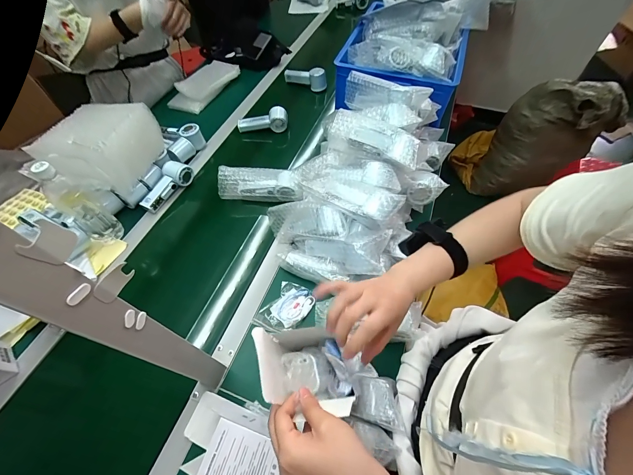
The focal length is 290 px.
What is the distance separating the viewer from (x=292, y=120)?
1.133 meters

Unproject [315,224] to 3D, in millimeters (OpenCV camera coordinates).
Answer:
(-2, -26, 595)

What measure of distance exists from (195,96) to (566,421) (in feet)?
3.935

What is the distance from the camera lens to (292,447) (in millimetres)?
245

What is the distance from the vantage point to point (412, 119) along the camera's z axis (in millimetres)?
599

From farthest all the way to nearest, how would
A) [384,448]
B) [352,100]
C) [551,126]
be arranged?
1. [551,126]
2. [352,100]
3. [384,448]

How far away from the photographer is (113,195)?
0.711 meters

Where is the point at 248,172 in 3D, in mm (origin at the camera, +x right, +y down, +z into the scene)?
(-170, -160, 720)

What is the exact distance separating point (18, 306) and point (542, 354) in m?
0.357

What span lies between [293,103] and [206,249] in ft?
2.075

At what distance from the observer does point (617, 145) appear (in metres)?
1.779

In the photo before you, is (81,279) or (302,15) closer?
(81,279)

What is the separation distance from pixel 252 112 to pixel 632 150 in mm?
2311

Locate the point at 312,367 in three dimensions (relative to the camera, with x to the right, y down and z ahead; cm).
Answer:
(-0.4, 14.8, 33.0)

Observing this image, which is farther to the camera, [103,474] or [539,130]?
[539,130]

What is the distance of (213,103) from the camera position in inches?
42.79

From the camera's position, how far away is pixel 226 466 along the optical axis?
36.9 centimetres

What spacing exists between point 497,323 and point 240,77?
1110mm

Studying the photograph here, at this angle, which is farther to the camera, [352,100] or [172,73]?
[172,73]

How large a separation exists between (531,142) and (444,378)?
145.0 cm

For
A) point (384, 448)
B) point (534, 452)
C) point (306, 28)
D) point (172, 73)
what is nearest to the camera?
point (534, 452)

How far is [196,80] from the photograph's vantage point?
3.323ft

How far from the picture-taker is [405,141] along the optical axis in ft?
1.868
